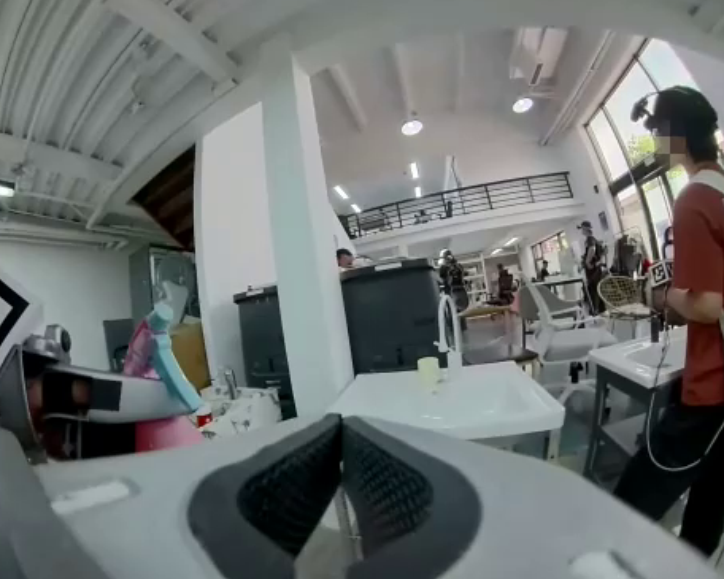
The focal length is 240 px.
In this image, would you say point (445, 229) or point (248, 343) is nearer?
point (248, 343)

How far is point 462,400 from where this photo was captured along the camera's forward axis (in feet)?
2.45

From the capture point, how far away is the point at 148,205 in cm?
220.1

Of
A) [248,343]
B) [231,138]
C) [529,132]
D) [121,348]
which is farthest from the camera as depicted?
[529,132]

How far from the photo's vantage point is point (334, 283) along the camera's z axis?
111.4cm

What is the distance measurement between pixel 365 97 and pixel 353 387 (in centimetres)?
634.7

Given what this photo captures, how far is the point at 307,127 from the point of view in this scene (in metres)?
1.10

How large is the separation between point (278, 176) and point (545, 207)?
6765 mm

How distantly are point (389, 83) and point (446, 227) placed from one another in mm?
3679

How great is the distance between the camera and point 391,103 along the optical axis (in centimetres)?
516.9

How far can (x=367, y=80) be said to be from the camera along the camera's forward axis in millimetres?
4402

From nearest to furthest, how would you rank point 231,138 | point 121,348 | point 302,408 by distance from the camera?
point 302,408, point 231,138, point 121,348

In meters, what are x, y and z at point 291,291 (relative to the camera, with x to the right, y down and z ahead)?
(-0.304, 0.006, 1.004)

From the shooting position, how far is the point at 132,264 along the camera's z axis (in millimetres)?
1871

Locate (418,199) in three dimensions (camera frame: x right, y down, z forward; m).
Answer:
(1.550, -2.451, 6.304)

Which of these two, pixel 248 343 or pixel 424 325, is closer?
pixel 424 325

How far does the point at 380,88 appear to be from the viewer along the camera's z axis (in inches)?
183.10

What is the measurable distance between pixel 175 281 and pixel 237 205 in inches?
42.49

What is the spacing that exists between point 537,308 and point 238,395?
2029 millimetres

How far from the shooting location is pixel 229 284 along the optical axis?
1.62 metres

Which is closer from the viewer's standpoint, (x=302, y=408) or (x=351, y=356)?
(x=302, y=408)

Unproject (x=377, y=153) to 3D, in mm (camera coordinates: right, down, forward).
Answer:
(474, -3800, 6233)

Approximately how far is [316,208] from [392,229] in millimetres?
5237
